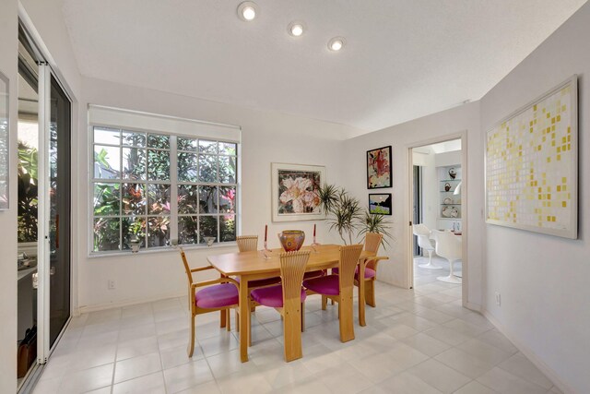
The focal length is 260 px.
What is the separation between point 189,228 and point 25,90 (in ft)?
7.63

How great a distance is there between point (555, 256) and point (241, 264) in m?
2.38

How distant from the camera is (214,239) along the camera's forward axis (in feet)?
13.1

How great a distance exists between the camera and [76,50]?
9.39 ft

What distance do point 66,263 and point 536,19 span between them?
17.7 ft

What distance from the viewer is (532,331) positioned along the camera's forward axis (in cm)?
211

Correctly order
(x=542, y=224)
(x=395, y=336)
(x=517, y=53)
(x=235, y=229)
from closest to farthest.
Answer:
(x=542, y=224), (x=395, y=336), (x=517, y=53), (x=235, y=229)

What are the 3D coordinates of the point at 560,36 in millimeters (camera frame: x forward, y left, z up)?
(1798, -1809, 1095)

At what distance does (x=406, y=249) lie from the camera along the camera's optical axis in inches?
158

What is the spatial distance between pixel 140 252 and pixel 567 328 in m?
4.22

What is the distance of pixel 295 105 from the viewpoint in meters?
4.36

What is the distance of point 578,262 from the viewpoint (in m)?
1.64

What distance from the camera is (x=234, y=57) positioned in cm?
318

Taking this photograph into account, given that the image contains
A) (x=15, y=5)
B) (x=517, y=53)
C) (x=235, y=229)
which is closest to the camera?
(x=15, y=5)

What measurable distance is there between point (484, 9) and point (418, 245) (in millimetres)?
4550

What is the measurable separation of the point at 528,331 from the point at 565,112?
1721 millimetres

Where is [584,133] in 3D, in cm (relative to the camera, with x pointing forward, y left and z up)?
(160, -176, 39)

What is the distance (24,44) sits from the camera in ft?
6.10

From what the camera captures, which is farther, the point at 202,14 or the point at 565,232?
the point at 202,14

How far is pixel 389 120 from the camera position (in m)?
5.15

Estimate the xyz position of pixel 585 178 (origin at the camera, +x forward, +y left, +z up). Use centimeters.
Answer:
(158, -174, 11)

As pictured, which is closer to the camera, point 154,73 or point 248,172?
point 154,73

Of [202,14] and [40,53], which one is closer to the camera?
[40,53]
